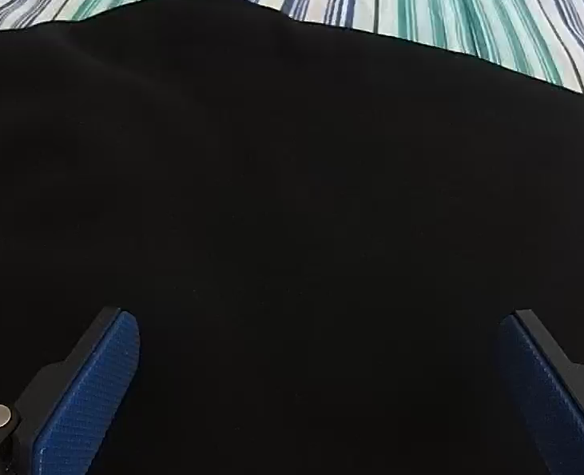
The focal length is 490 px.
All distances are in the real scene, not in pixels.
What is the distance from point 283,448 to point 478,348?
0.211ft

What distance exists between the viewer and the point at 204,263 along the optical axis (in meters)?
0.16

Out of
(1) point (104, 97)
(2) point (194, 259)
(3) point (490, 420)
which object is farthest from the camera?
(1) point (104, 97)

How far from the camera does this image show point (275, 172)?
0.18 metres

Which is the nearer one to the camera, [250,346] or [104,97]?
[250,346]

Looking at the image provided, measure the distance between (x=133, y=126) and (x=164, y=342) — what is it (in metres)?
0.09

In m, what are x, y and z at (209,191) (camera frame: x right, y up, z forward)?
(-0.029, 0.016, 0.173)

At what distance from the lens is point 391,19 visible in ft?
0.85

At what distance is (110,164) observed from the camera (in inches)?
6.83

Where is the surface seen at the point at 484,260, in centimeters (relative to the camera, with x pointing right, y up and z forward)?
(6.5, -0.9, 15.7)

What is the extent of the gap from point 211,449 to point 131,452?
0.88 inches

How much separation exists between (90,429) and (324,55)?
0.18 m

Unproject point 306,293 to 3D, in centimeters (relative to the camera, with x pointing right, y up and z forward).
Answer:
(0.4, -1.7, 15.0)

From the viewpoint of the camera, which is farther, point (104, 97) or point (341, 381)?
point (104, 97)

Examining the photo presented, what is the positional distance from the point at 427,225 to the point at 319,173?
0.04 metres

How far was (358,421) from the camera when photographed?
128 mm

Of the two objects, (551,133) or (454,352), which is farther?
(551,133)

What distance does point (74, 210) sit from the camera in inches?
6.24

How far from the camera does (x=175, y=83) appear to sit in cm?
20.5

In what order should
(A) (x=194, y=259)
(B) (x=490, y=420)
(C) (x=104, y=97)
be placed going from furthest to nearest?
1. (C) (x=104, y=97)
2. (A) (x=194, y=259)
3. (B) (x=490, y=420)

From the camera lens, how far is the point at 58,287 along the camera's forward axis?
0.14 m

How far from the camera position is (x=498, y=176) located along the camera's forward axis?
0.18 m

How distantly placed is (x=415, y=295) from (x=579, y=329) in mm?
58
